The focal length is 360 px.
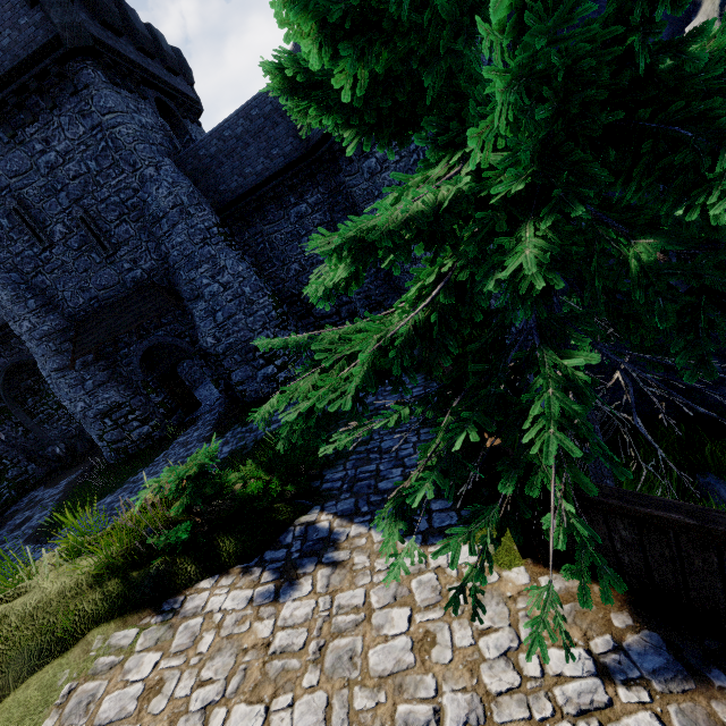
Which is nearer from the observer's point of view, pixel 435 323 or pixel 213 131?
pixel 435 323

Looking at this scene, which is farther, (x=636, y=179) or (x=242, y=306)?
(x=242, y=306)

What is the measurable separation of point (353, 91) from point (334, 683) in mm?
5059

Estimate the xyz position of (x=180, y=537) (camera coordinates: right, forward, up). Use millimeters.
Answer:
(-2682, 5348, -2565)

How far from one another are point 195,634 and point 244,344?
13.0 m

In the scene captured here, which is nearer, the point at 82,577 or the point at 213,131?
the point at 82,577

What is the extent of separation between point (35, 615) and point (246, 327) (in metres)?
12.0

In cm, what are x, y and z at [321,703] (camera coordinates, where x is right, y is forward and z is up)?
(-36, 318, -298)

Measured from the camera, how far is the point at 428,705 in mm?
2945

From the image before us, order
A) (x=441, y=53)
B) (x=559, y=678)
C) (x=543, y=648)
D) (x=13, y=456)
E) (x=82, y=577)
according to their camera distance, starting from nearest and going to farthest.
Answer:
(x=543, y=648)
(x=441, y=53)
(x=559, y=678)
(x=82, y=577)
(x=13, y=456)

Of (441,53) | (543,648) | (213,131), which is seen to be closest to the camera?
(543,648)

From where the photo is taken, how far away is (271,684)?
3.45 m

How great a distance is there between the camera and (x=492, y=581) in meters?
3.77

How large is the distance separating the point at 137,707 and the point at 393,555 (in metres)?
3.38

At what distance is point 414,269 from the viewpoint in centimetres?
363

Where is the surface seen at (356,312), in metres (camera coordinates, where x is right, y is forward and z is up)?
(-0.29, 16.95, 2.36)

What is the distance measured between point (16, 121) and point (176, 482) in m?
16.7

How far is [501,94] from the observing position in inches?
64.8

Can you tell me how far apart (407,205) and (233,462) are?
11.9 meters

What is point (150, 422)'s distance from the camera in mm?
18156

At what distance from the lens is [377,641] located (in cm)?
356

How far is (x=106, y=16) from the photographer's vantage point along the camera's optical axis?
545 inches

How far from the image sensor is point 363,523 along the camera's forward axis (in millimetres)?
5285
